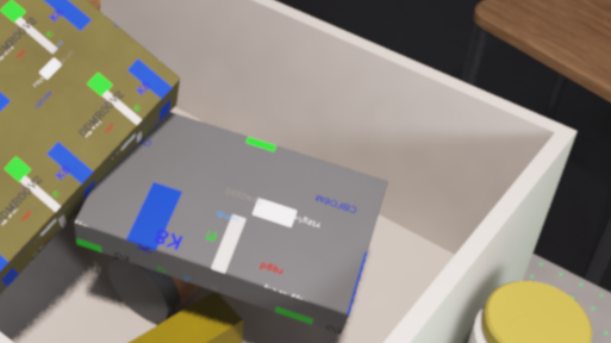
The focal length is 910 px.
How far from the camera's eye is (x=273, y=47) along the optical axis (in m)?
0.805

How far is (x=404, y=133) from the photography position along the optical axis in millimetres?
771

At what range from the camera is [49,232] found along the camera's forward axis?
23.97 inches

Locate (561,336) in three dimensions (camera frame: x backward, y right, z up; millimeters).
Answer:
(-596, 163, -105)

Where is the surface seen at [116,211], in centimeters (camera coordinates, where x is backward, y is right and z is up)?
(-61.3, -12.9, -2.7)

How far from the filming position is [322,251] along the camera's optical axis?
0.618 m

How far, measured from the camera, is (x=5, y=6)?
0.610 meters

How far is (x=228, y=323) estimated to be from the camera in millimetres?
692

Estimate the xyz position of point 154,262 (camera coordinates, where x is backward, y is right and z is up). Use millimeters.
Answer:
(-617, -104, -63)

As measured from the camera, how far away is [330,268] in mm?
612

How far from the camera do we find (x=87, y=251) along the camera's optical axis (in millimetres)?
781

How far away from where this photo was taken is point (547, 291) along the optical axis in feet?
2.045
